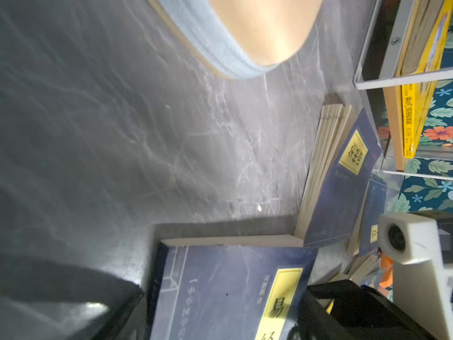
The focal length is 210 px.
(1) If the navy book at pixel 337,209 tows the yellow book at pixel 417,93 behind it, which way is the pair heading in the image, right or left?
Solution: left
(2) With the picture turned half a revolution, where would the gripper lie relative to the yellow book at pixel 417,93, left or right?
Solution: right
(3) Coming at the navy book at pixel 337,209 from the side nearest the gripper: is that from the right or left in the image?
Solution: left
